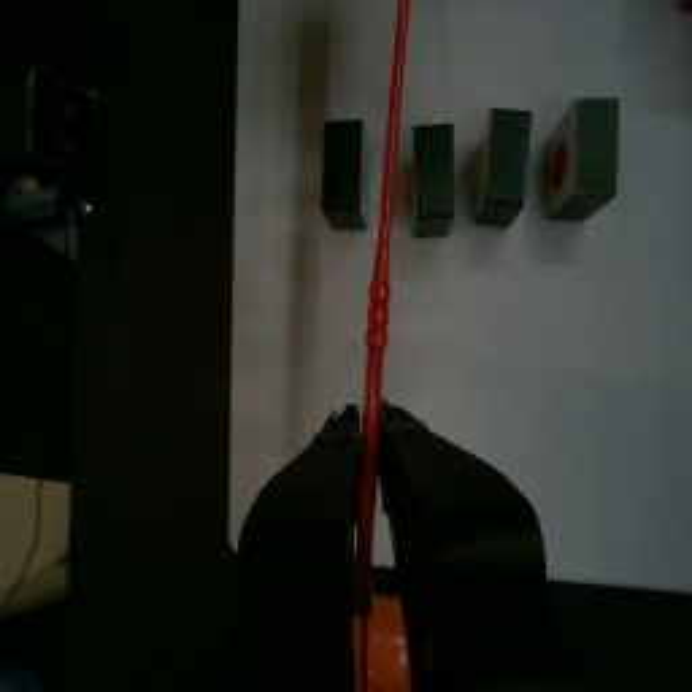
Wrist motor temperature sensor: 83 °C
Input: Judge whether point (217, 198) lies more than 0.1 meters away from the camera.
Output: Yes.
Input: How far off is the board at (539, 382) from whoever took this picture in meters? A rough figure will do.
Output: Approximately 0.25 meters.
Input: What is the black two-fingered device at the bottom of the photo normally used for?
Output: It is used for gripping and holding objects.
Input: Determine the additional camera distance of point (220, 339) over point (293, 468). Report lengths in meters. A rough figure will do.
Output: Approximately 0.19 meters.
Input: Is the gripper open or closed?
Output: The gripper is closed around a thin red stick.
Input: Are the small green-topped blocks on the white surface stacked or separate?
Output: Separate
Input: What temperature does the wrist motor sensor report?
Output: 83 °C
Input: What depth would a depth sensor at the camera report for point (166, 377) in meters? A rough figure will do.
Output: Approximately 0.28 meters.
